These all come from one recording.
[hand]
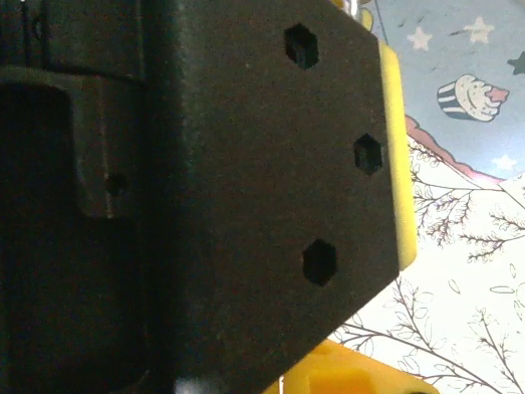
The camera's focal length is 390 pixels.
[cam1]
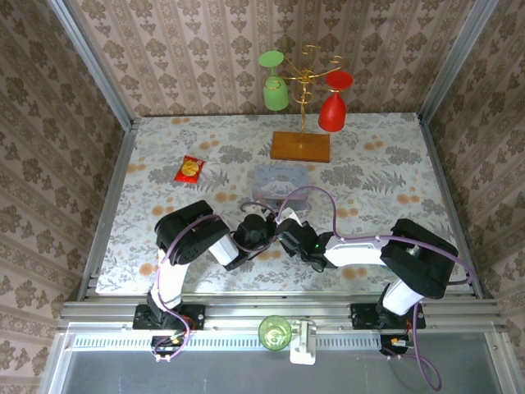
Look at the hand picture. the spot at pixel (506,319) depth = 0.124 m
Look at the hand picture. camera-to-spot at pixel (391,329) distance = 0.117 m
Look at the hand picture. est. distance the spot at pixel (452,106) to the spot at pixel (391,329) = 0.070 m
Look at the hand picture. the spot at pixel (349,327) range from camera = 0.115 m
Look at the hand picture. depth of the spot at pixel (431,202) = 0.131 m
